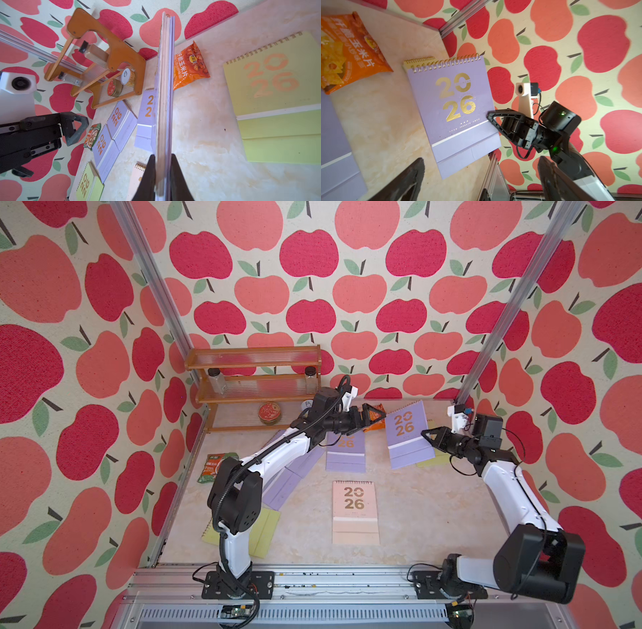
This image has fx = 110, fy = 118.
What distance lies between the orange snack packet seen at <350, 52> and the tips of the gripper (m)? Just the number.
Answer:
0.303
